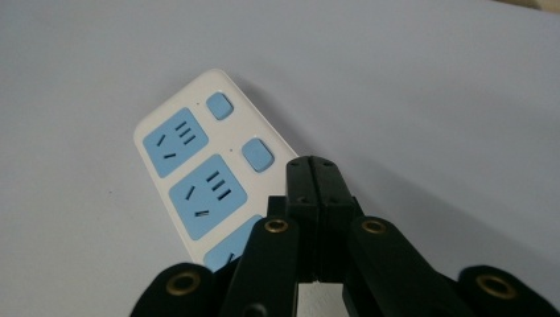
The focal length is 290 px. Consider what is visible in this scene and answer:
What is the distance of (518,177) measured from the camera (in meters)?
0.136

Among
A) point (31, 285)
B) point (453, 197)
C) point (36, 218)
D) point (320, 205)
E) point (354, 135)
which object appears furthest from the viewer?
point (36, 218)

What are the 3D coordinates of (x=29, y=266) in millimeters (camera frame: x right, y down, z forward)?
(-170, 74, 195)

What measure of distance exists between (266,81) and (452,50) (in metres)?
0.118

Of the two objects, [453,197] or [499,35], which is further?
[499,35]

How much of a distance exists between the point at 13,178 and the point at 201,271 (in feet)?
0.877

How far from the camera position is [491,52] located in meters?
0.165

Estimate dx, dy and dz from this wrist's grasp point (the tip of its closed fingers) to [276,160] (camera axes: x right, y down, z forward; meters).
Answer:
(-0.010, -0.005, 0.030)

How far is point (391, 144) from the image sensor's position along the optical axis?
159 millimetres

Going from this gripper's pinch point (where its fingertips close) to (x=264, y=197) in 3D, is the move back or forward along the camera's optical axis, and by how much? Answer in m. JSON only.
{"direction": "forward", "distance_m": 0.024}

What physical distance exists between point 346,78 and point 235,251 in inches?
4.93

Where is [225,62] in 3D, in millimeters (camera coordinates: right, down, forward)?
(-42, -73, 219)

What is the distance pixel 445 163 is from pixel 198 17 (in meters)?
0.225

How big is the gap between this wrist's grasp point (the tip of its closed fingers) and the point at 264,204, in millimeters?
31

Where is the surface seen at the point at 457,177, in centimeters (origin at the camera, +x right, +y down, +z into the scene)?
(9.0, 1.0, 14.4)

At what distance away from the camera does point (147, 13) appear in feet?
0.903

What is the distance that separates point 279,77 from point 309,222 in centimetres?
14.3

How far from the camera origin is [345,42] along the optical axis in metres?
0.196

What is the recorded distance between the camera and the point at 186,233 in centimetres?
14.1

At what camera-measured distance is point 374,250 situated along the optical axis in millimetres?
63

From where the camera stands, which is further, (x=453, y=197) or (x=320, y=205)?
(x=453, y=197)

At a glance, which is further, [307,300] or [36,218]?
[36,218]

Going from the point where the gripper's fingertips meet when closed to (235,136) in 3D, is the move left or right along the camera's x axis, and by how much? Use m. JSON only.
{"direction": "left", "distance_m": 0.032}

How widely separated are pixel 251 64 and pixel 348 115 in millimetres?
85

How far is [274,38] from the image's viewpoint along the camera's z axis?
215 mm

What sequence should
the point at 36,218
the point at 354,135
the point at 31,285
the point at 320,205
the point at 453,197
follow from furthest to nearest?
1. the point at 36,218
2. the point at 31,285
3. the point at 354,135
4. the point at 453,197
5. the point at 320,205

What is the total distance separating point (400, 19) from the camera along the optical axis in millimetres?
191
